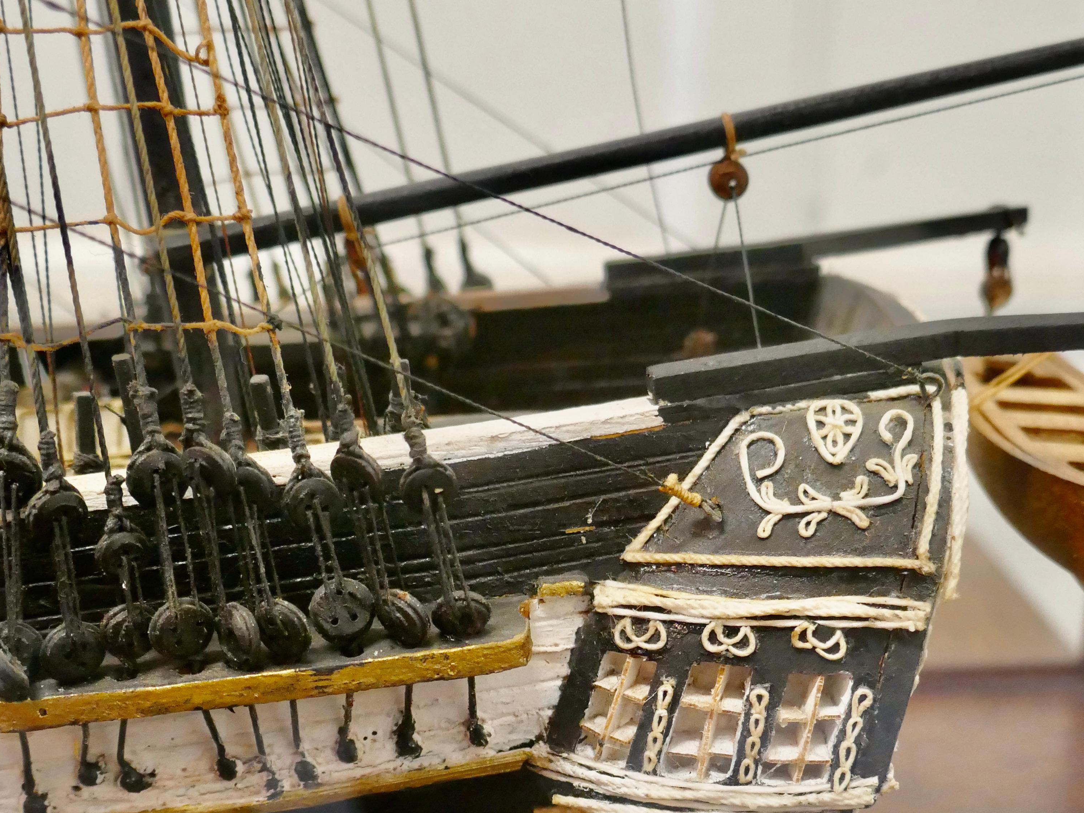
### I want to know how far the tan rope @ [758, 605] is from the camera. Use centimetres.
Depth: 19 cm.

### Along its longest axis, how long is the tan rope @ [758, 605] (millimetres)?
That's around 39 mm.

